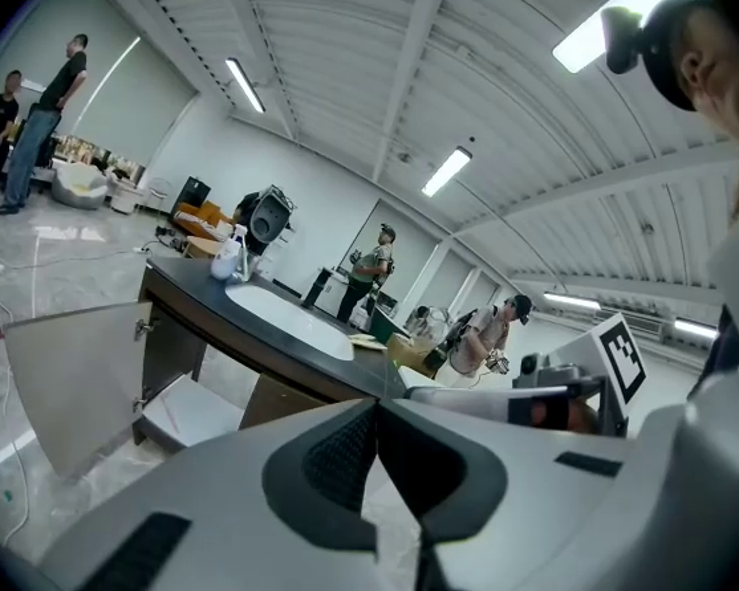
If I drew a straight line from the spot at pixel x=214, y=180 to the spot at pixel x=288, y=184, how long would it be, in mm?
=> 1700 millimetres
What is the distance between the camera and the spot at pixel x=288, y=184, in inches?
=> 139.6 inches
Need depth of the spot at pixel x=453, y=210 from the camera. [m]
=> 3.355 metres
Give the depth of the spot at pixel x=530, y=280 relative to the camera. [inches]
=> 134.3 inches
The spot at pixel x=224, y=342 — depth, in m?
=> 0.387 metres
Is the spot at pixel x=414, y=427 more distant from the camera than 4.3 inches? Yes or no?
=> no
